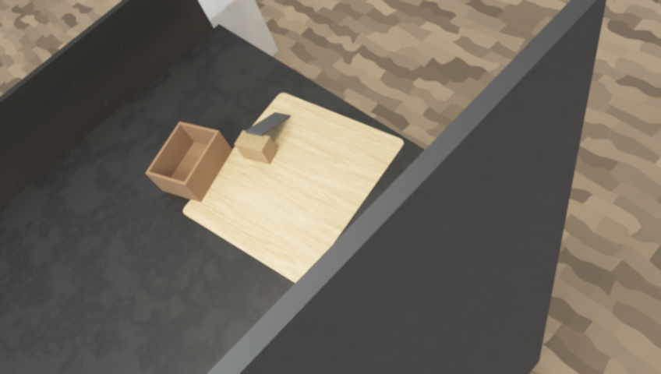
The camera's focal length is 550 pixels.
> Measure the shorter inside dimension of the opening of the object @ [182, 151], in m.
0.098
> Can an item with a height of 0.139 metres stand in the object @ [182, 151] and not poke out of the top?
no
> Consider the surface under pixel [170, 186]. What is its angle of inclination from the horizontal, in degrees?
90
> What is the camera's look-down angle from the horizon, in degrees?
54
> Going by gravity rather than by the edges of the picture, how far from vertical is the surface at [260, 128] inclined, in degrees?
60
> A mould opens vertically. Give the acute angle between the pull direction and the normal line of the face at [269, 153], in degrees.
90
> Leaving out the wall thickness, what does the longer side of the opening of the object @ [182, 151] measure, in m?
0.127
